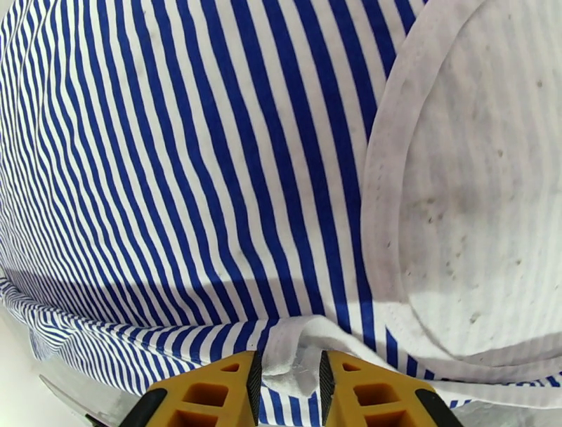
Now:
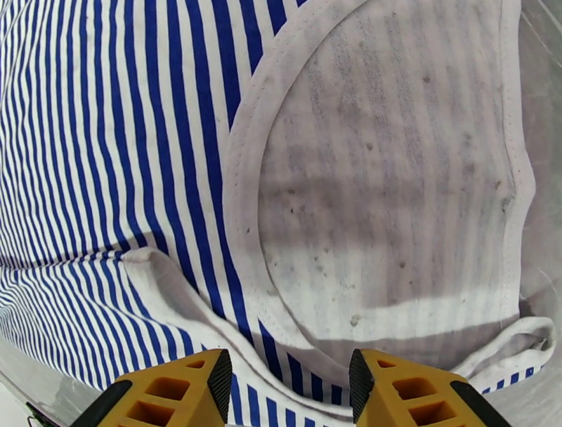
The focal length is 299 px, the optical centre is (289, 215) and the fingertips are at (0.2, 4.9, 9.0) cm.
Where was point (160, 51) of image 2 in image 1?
[265, 47]
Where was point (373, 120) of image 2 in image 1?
[502, 126]
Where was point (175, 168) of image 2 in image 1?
[300, 184]
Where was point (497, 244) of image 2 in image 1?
out of view
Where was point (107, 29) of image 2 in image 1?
[178, 24]
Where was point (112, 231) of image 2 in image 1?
[217, 258]
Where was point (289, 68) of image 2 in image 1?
[426, 71]
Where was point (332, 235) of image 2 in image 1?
[464, 240]
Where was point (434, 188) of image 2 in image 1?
[548, 191]
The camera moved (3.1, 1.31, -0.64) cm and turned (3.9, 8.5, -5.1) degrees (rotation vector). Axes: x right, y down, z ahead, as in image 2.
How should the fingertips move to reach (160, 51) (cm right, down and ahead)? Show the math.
In image 1: (265, 47)
Lens distortion: too large to triangulate
Depth by eye ≈ 8.5 cm
Right of the camera ≈ -4.6 cm
Down from the camera ≈ -5.8 cm
From the fingertips = (right, down, depth) - fingertips = (-4.6, -5.8, 8.5) - (0.2, 4.9, 9.0) = (-4.8, -10.7, -0.5) cm
Between the fingers? no
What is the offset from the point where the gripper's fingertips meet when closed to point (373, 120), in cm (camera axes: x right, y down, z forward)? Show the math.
In image 1: (502, 126)
Lens distortion: too large to triangulate
Depth by eye ≈ 8.7 cm
Right of the camera ≈ 2.6 cm
Down from the camera ≈ -3.0 cm
From the fingertips = (right, down, depth) - fingertips = (2.6, -3.0, 8.7) - (0.2, 4.9, 9.0) = (2.4, -7.9, -0.3) cm
Between the fingers? no
